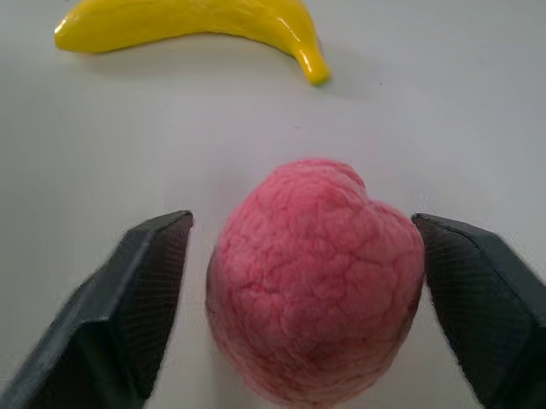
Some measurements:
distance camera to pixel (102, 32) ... 0.195 metres.
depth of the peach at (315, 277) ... 0.067 metres.
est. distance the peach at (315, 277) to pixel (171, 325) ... 0.038 metres.
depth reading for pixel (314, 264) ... 0.067 metres.
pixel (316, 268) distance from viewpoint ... 0.067 metres.
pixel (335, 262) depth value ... 0.068 metres.
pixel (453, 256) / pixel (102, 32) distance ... 0.212 metres.
